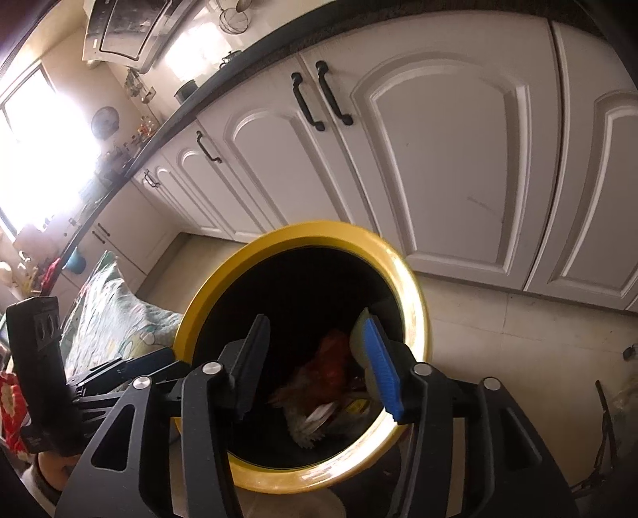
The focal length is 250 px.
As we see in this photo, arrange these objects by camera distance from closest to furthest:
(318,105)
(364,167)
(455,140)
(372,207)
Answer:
(455,140), (318,105), (364,167), (372,207)

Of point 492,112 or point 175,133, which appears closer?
point 492,112

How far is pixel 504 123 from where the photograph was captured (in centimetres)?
22.9

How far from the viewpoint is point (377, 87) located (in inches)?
11.75

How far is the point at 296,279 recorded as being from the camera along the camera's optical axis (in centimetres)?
31.6

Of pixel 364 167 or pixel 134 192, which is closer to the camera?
pixel 364 167

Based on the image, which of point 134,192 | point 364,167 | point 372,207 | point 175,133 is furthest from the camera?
point 134,192

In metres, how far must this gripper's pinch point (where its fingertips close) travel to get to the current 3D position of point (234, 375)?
0.061

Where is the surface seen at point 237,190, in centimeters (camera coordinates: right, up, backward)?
(-26.7, 23.8, -76.8)

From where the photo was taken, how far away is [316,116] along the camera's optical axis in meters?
0.400

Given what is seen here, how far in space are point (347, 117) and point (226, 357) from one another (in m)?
0.408

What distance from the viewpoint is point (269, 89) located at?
38.5cm

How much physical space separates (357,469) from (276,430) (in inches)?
7.93

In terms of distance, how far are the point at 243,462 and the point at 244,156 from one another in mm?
654

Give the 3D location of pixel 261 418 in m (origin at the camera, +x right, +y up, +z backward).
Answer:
(-0.076, -0.214, -0.279)

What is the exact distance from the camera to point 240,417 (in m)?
0.064

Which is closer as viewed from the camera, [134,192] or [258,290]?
[258,290]

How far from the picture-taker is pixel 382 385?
0.084 m

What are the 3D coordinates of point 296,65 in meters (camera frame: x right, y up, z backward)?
(-0.035, 0.335, -0.318)

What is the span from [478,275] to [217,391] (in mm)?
625

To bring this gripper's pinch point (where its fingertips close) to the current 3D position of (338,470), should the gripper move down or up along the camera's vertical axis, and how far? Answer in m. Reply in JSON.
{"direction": "down", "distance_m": 0.093}

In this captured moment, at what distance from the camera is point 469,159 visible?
0.316 meters

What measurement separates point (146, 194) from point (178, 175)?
2.389 feet

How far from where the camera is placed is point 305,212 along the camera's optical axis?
688 mm

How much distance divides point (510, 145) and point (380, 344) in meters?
0.370

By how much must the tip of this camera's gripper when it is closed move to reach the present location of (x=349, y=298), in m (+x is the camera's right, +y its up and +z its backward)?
(0.042, -0.013, -0.193)

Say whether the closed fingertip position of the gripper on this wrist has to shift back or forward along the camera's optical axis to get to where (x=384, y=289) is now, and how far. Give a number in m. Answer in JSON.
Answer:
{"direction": "forward", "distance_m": 0.093}
